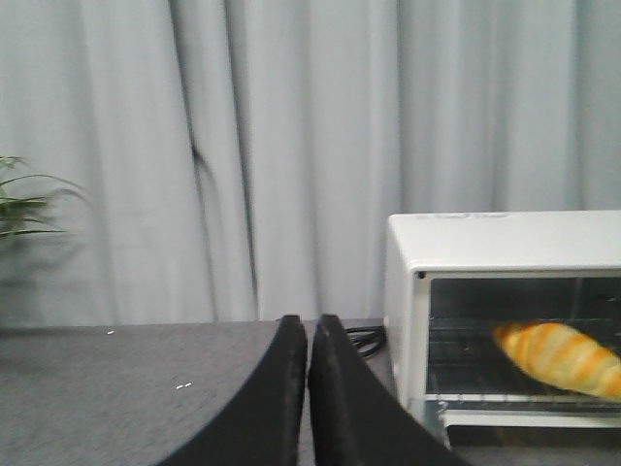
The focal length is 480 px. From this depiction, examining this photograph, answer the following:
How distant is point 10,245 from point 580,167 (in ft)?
3.09

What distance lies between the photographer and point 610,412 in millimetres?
511

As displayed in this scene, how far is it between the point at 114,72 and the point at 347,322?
0.55 m

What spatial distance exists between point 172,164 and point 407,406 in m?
0.49

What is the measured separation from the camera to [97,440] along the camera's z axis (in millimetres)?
558

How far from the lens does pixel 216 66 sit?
0.72 meters

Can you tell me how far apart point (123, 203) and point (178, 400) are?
1.103ft

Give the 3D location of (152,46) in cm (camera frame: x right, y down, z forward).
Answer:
(-23.5, -24.9, 71.6)

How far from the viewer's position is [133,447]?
54.5 cm

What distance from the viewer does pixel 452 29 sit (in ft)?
2.30

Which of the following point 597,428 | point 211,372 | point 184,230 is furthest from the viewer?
point 184,230

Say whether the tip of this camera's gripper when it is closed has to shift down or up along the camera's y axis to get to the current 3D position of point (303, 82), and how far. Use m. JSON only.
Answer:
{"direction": "up", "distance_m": 0.236}

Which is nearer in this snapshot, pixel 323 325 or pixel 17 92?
pixel 323 325

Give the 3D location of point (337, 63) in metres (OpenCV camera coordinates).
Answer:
(0.040, -0.228, 0.730)

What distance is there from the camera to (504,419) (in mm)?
507

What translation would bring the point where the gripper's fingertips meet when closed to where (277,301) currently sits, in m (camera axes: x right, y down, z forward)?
(-0.056, 0.118, 0.705)

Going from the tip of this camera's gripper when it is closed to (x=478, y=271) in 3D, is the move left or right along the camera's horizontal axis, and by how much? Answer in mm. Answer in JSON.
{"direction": "right", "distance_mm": 171}

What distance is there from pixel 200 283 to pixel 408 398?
1.359ft

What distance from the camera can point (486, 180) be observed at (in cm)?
78.8

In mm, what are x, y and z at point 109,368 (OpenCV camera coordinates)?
(-294, 226, 704)

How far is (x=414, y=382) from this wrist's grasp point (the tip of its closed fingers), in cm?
46.3

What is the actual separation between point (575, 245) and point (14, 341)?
2.761 feet

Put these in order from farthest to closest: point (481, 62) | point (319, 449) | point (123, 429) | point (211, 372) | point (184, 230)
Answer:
1. point (184, 230)
2. point (481, 62)
3. point (211, 372)
4. point (123, 429)
5. point (319, 449)

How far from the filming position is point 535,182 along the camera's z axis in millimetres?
760

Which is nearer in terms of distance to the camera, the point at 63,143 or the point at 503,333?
the point at 503,333

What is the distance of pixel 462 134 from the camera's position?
0.75m
